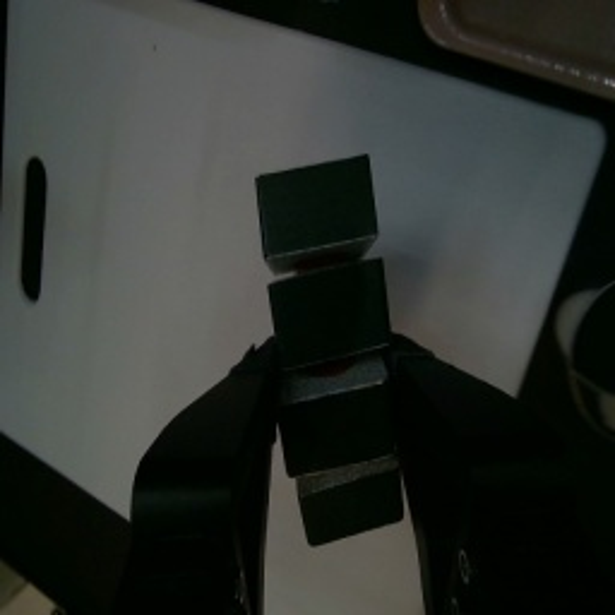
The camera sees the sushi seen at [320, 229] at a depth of 4in.
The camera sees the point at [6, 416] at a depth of 13in.
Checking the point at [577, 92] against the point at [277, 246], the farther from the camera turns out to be the point at [577, 92].
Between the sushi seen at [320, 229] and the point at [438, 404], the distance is 2in.
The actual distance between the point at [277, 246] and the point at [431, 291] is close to 5in.
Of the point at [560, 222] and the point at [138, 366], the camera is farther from the point at [138, 366].
